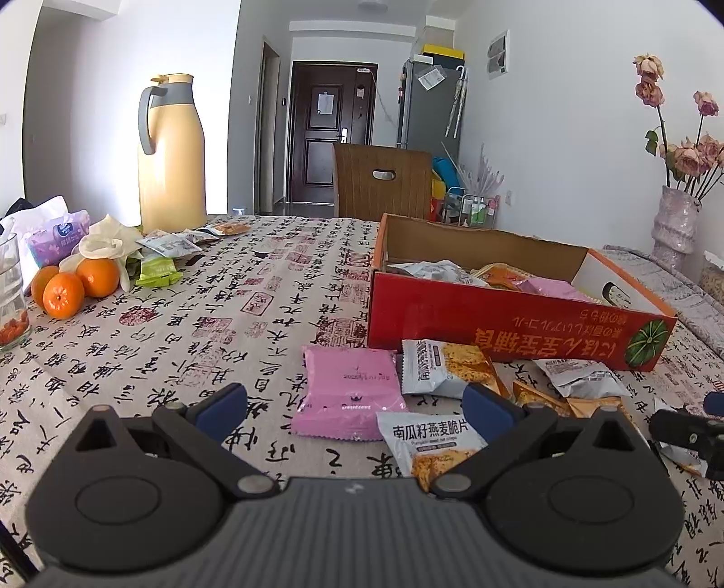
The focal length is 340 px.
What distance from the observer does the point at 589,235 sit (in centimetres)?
107.4

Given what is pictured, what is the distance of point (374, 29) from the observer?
3281mm

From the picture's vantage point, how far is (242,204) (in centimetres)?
294.3

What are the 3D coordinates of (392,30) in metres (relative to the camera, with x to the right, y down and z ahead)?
(0.476, -3.492, 3.281)

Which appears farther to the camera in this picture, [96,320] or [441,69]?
[441,69]

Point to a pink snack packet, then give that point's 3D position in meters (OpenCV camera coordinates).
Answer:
(346, 393), at (-0.005, 0.055, 0.202)

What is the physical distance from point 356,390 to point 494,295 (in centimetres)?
12.5

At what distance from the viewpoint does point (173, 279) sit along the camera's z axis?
359mm

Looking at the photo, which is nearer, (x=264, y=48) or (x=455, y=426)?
(x=455, y=426)

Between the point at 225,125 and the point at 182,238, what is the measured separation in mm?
2361

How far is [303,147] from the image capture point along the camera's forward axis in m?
4.259

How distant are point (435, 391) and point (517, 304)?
0.308ft

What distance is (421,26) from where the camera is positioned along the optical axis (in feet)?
9.575

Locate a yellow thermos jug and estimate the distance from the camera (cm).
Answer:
(172, 154), 48.9 cm

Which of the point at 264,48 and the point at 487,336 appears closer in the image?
the point at 487,336

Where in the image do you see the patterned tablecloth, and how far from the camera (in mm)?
(181,325), 285 mm

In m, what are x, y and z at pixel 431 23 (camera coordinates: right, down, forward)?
(0.817, -3.002, 2.640)

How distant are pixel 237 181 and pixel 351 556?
3.098m

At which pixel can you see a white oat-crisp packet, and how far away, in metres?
(428,445), 0.178 metres

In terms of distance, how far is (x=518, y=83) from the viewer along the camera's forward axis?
1.533m

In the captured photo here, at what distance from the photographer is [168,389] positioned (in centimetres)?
20.9
